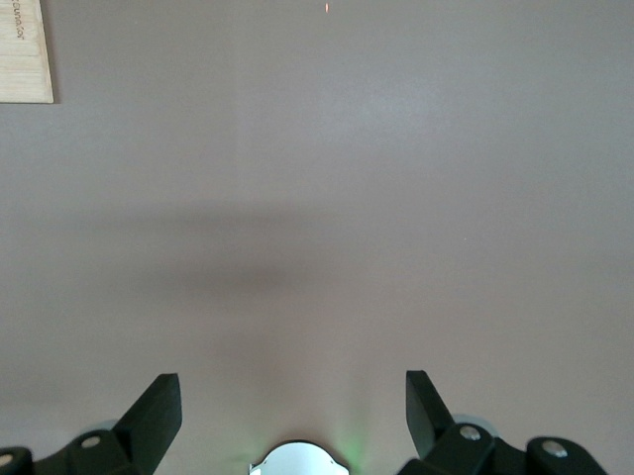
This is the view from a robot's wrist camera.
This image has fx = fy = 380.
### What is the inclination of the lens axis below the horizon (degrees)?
77 deg

